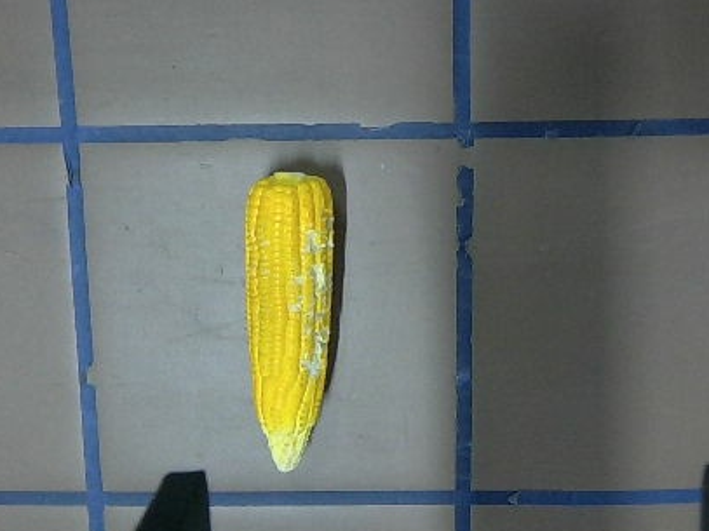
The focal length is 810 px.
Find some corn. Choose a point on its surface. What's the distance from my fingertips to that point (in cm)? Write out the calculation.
Where the fingertips would meet: pixel (448, 486), depth ≈ 16.0 cm
Corn: pixel (290, 319), depth ≈ 45.9 cm
Ahead = object depth − fingertip depth = 45.9 − 16.0 = 29.9 cm
Right of the fingertips ≈ -6.8 cm
Down from the fingertips ≈ 1.3 cm
Straight-line distance = √(ahead² + right² + down²) = √(29.9² + (-6.8)² + 1.3²) = 30.7 cm
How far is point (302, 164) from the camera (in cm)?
49.1
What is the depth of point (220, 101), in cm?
48.6
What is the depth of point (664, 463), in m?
0.52
